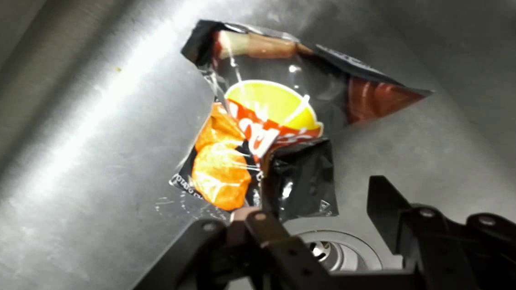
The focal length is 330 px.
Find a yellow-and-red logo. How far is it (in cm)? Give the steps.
Position in the image: (272, 111)
Edge pixels: (238, 123), (309, 99)
Span in the image = √((309 − 238)² + (123 − 99)²) = 75 px
Physical span ≈ 3.5 cm
Depth = focal length × physical span ÷ span in the image = 330 × 3.5 ÷ 75 = 15.4 cm
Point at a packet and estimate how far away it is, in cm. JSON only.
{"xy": [296, 90], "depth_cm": 15.4}
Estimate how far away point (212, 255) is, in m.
0.111
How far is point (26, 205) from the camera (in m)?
0.257
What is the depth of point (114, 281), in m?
0.289
